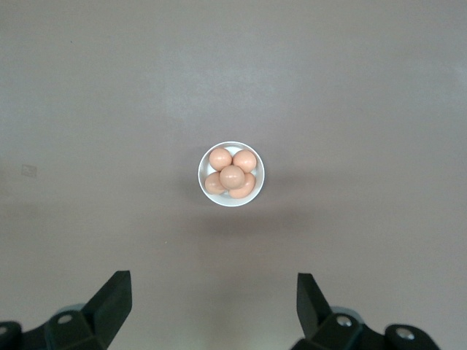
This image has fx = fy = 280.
Would a sticker reading 'bigger of the pair' be misplaced if it went on the white bowl at (x=224, y=200) rather than the brown egg at (x=232, y=176)?
no
Would the white bowl at (x=224, y=200) fit inside a box that only just holds the brown egg at (x=232, y=176)?
no
